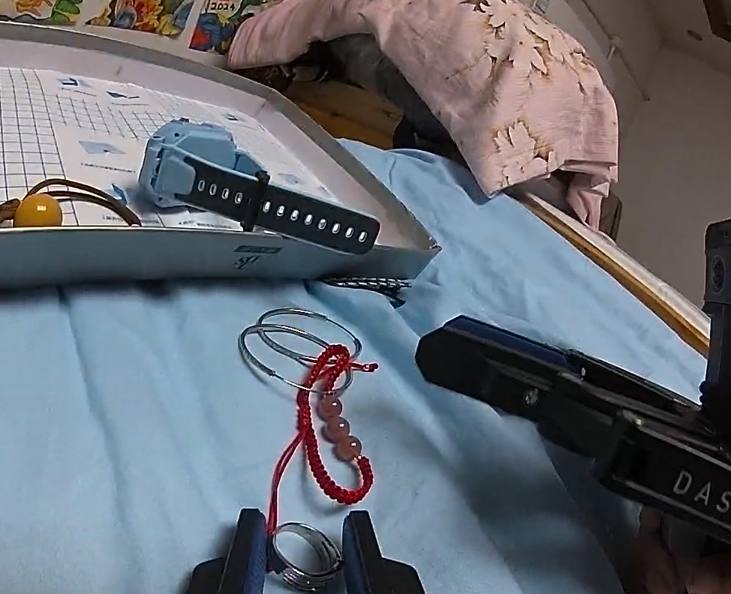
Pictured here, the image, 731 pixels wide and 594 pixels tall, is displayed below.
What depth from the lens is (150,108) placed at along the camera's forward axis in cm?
29.4

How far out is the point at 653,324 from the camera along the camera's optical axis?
37.8 centimetres

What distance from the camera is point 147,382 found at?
12.2 centimetres

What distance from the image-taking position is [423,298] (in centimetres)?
27.4

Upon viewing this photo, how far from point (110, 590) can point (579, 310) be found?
0.339 metres

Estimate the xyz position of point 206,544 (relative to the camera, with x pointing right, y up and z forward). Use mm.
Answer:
(-34, -52, 84)

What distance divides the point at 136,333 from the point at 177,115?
0.234 meters

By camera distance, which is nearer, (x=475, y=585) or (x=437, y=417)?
(x=475, y=585)

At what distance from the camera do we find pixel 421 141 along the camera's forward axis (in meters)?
0.671

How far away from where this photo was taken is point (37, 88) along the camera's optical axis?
0.735 ft

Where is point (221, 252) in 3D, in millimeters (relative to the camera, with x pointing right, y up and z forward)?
(-57, 19, 181)

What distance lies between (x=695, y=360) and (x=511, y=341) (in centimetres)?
33.0

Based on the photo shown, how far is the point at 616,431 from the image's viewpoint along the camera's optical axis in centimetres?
10.2

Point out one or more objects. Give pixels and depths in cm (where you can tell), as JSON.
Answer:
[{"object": "silver ring", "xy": [303, 554]}, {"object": "blue bedsheet", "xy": [10, 424], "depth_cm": 8.6}, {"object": "red beaded bracelet", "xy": [333, 424]}]

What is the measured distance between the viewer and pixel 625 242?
8.259 feet

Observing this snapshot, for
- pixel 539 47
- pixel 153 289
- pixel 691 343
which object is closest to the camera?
pixel 153 289

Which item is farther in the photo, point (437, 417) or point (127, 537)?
point (437, 417)

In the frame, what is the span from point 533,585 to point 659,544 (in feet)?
0.210
